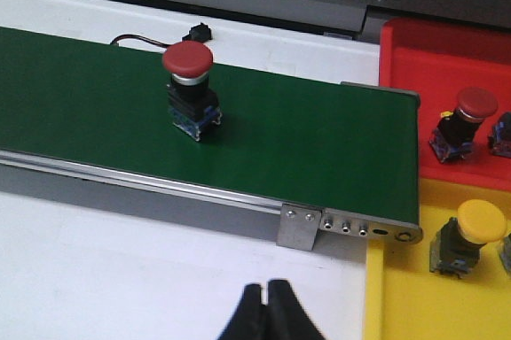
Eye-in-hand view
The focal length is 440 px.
Q: fingers to the yellow button seen at (482,220) how far
Tell me briefly.
A: 0.276 m in a straight line.
Q: fingers to the red button seen at (188,58) how far
Tell me briefly.
A: 0.263 m in a straight line.
